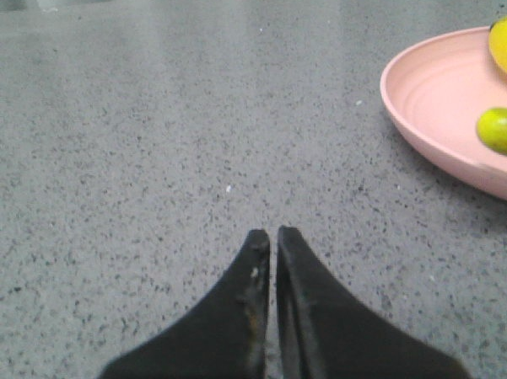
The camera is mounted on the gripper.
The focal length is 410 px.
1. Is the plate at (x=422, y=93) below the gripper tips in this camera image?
No.
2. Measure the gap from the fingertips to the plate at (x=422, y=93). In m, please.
Roughly 0.200 metres.
